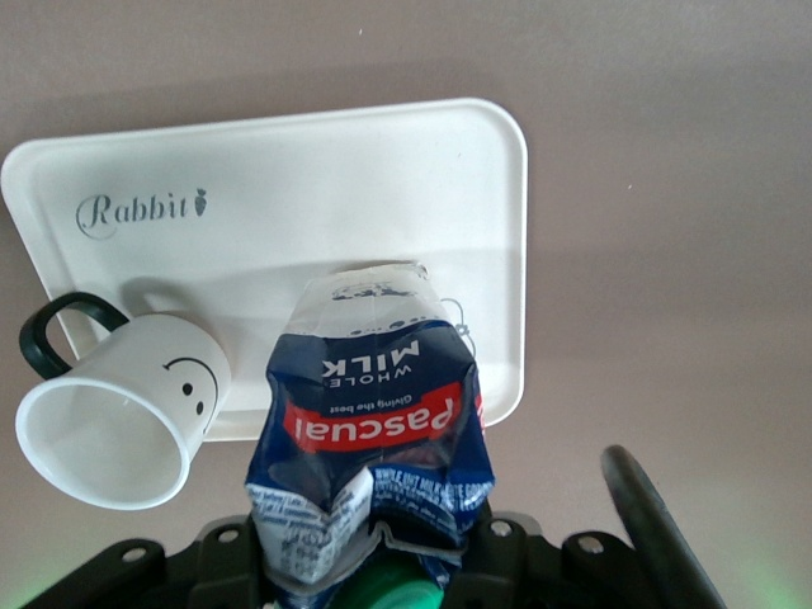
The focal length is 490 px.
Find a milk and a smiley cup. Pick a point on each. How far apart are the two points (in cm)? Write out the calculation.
Milk: pixel (369, 425), depth ≈ 11.8 cm
Smiley cup: pixel (119, 407), depth ≈ 31.9 cm
Offset in the image plane ≈ 18.4 cm
Depth offset = 31.9 - 11.8 = 20.1 cm
Straight-line distance = √(offset in the image plane² + depth offset²) = √(18.4² + 20.1²) = 27.3 cm
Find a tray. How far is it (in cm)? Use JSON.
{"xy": [317, 190], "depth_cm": 29.1}
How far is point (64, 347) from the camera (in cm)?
33.7
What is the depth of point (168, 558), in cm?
11.1
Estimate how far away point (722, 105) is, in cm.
26.7
